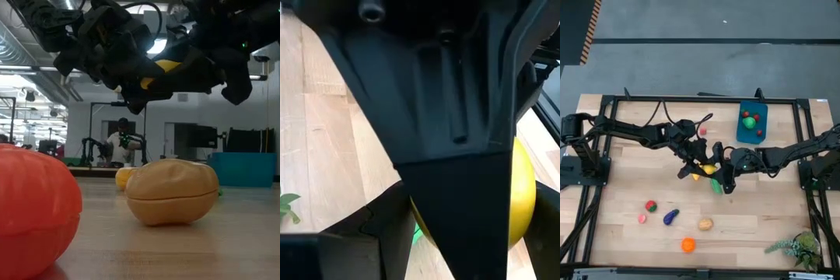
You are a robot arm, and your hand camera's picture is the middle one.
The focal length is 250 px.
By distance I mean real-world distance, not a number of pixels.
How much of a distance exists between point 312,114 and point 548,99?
253.4 centimetres

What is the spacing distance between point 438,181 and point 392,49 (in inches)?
1.37

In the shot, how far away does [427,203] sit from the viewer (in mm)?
67

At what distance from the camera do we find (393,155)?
0.066 meters

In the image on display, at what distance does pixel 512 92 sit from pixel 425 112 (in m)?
0.022

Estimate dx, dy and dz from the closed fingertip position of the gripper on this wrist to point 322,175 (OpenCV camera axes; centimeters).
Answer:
(-11.1, 1.3, 13.6)

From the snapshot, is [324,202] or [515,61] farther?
[324,202]

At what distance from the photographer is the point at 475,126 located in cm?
6.1

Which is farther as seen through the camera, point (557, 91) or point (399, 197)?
point (557, 91)

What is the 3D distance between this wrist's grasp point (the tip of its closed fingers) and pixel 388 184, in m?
0.161

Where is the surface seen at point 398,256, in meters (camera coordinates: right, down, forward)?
(-0.006, 0.035, 0.075)

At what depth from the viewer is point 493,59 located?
0.059m

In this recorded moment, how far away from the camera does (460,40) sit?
0.061 meters

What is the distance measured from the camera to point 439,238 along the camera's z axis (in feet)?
0.228

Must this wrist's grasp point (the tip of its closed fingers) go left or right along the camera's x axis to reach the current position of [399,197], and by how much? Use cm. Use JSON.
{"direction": "left", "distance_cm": 2.7}

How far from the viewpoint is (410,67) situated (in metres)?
0.062

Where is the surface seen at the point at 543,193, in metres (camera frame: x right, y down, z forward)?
(0.042, 0.018, 0.081)

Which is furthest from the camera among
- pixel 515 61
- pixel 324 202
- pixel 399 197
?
pixel 324 202

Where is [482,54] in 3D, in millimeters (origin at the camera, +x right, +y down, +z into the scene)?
(15, -21, 60)

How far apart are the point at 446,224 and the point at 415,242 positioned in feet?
0.576

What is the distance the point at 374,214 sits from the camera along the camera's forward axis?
70 mm

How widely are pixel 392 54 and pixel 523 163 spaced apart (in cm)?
4.9

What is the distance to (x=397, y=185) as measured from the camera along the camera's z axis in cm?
9.3

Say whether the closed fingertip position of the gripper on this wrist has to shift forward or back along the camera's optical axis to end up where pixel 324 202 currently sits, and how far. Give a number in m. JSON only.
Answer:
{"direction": "forward", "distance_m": 0.121}

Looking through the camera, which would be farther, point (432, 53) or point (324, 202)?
point (324, 202)

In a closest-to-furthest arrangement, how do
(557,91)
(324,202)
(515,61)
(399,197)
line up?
(515,61) < (399,197) < (324,202) < (557,91)

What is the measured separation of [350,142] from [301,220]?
94 mm
